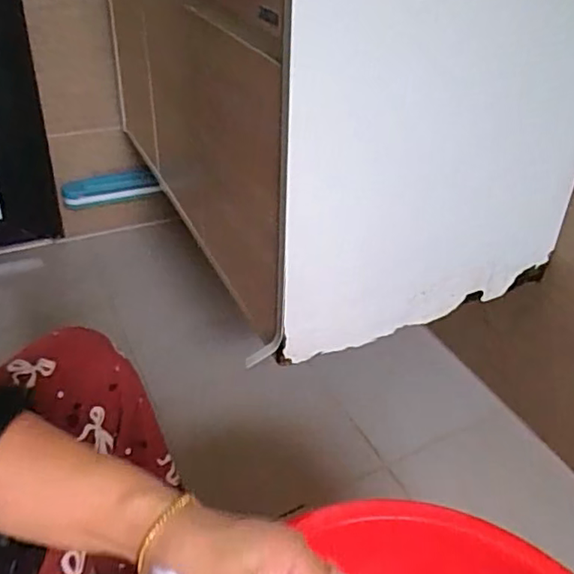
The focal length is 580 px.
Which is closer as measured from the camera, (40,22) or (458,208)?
(458,208)

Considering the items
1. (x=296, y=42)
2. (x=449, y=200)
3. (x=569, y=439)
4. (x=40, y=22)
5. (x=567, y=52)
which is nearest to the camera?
(x=296, y=42)

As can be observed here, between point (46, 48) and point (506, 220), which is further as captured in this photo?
point (46, 48)

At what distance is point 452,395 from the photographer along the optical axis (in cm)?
103.3

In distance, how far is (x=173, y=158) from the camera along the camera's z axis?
1024 millimetres

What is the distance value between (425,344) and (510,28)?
603 millimetres

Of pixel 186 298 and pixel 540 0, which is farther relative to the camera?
pixel 186 298

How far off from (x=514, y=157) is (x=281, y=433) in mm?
635

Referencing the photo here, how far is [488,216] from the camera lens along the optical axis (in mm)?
796

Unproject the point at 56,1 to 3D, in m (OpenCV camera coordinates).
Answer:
(-0.468, -0.584, 1.163)

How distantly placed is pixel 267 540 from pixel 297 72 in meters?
0.45

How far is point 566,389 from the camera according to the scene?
923 mm

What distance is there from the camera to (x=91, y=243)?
4.495 feet

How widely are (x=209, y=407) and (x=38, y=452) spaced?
79.8cm

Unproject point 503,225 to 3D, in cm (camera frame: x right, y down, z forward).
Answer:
(30.9, -8.8, 80.7)

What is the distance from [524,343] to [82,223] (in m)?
1.00

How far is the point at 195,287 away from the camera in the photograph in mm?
1280

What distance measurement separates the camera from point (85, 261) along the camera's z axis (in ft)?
4.46

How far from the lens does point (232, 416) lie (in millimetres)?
1105

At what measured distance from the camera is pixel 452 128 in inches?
27.47

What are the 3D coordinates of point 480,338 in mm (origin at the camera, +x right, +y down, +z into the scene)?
(342, 88, 1017)

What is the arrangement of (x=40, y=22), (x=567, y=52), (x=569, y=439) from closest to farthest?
(x=567, y=52) < (x=569, y=439) < (x=40, y=22)

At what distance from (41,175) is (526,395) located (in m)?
1.11
